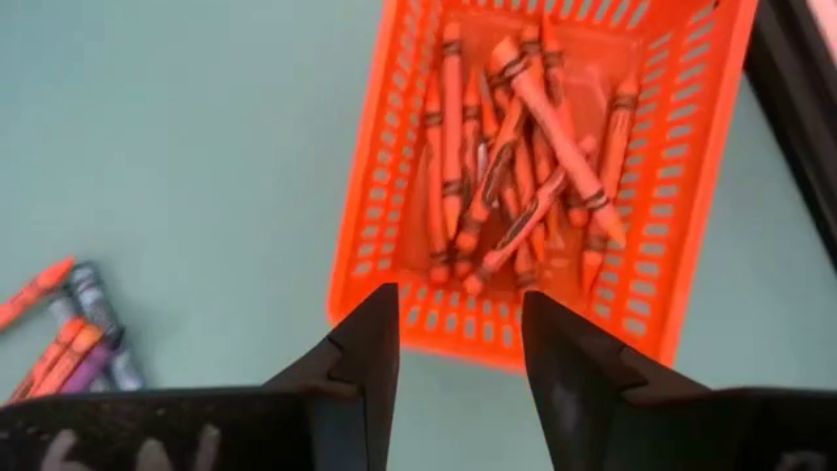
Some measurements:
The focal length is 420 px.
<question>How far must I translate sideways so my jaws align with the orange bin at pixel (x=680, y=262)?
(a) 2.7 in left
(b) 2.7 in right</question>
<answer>b</answer>
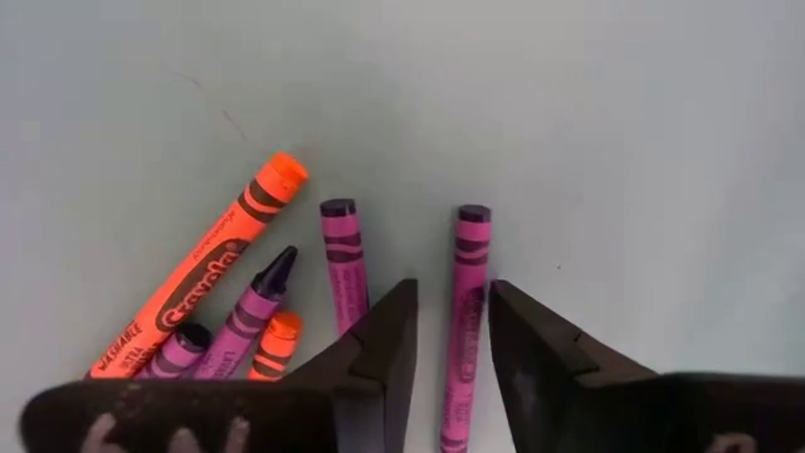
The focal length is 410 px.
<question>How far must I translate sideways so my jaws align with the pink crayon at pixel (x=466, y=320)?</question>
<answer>0.2 in right</answer>
